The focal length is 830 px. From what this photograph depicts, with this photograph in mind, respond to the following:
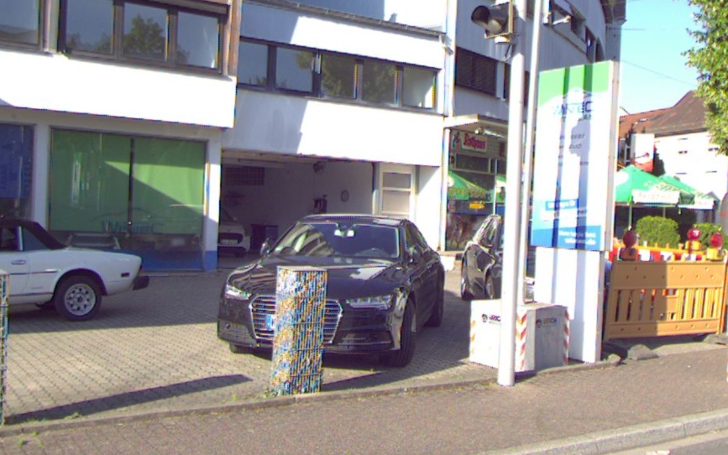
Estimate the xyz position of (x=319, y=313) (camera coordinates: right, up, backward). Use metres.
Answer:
(-0.41, -0.76, -7.54)

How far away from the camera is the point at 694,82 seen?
17778 mm

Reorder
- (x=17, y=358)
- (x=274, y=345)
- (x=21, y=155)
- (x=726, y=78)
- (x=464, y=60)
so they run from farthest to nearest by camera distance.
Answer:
(x=464, y=60), (x=726, y=78), (x=21, y=155), (x=17, y=358), (x=274, y=345)

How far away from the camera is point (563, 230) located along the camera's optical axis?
888 cm

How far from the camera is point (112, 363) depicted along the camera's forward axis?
24.3ft

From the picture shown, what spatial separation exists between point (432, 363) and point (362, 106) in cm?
1305

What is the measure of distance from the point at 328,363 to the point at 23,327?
397 cm

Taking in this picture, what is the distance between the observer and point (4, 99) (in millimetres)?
15371

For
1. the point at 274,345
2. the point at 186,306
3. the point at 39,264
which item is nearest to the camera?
the point at 274,345

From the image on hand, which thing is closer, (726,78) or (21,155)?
(21,155)

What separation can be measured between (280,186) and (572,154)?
57.6 feet

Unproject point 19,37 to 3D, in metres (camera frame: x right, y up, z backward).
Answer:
(-6.46, 3.42, -15.39)

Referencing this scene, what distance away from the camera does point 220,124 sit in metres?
18.3

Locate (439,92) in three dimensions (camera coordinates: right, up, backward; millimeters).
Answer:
(1955, 3371, -21598)

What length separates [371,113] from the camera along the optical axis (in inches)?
808

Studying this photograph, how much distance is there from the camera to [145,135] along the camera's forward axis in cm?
1751

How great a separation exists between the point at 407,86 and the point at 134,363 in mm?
15963

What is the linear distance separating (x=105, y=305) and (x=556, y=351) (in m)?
6.32

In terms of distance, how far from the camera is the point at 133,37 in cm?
2233

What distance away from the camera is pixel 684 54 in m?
17.4

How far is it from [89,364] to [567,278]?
4938 millimetres

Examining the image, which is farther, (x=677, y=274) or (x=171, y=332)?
(x=677, y=274)

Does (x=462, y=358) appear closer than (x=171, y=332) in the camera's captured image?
Yes
